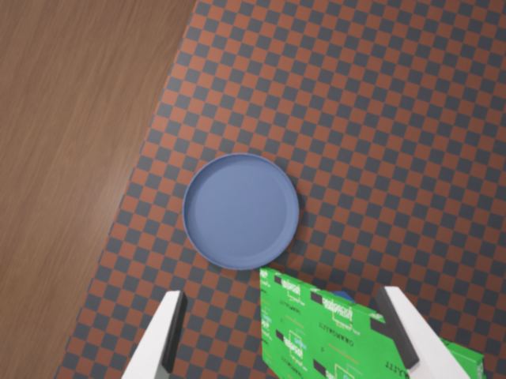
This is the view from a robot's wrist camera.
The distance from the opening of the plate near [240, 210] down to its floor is 1 centimeter.
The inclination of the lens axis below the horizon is 86°.
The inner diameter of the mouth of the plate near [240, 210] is 16 centimeters.
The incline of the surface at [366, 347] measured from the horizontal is 61°.
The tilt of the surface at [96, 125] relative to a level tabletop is 0°.
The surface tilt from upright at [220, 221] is 90°.
